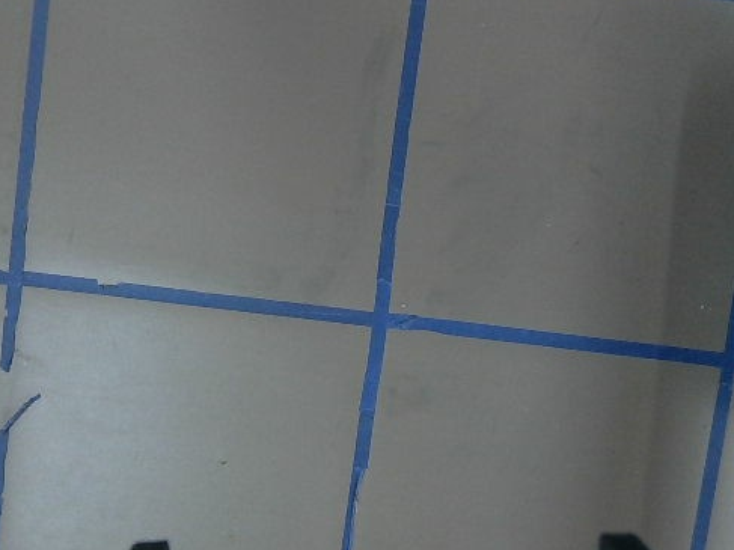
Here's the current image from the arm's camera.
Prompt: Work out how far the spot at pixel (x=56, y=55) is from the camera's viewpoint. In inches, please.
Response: 17.7

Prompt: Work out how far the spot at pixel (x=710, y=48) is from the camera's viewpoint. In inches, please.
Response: 18.5

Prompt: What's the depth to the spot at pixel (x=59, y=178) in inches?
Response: 17.9

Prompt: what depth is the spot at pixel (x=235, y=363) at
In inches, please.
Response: 18.4

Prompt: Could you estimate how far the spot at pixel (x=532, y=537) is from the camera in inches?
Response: 19.0

